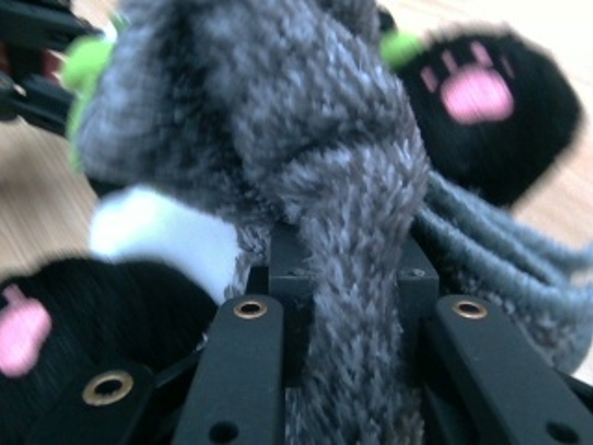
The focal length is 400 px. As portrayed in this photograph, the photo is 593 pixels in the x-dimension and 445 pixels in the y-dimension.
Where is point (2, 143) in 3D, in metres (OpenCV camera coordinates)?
(-0.235, -0.063, 0.324)

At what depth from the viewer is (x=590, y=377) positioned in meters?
0.15

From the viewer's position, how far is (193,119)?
81 millimetres

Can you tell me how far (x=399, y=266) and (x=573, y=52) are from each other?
25.8cm

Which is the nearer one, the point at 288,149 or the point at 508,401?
the point at 508,401

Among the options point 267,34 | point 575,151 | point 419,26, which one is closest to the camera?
point 267,34

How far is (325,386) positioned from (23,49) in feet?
0.84

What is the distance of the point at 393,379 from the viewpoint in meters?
0.07

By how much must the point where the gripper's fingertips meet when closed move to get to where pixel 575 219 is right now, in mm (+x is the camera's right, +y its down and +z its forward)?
(124, -8, 78)

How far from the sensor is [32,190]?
0.28 meters

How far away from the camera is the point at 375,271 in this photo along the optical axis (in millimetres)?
73

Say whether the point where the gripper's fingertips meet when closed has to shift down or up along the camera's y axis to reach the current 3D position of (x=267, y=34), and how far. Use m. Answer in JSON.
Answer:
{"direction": "up", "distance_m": 0.040}

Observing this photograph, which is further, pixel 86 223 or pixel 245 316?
pixel 86 223

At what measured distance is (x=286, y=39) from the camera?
70 mm

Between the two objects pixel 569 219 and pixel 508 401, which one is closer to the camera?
pixel 508 401

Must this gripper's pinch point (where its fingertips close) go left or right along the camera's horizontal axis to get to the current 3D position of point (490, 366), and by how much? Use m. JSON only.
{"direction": "right", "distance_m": 0.017}

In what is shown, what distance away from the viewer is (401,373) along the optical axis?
0.241ft

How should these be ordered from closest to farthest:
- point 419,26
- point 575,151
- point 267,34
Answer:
point 267,34, point 575,151, point 419,26

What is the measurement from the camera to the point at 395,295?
0.243 ft

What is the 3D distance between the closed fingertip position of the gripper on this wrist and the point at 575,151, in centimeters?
17.5

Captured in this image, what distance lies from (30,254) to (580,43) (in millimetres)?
371

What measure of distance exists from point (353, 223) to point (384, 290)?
1.3 cm

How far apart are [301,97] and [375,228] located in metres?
0.03

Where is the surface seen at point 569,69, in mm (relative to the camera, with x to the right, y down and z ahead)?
(167, -94, 242)

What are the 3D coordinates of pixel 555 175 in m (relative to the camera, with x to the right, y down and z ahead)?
(0.134, -0.025, 0.205)

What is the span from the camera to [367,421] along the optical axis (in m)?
0.07
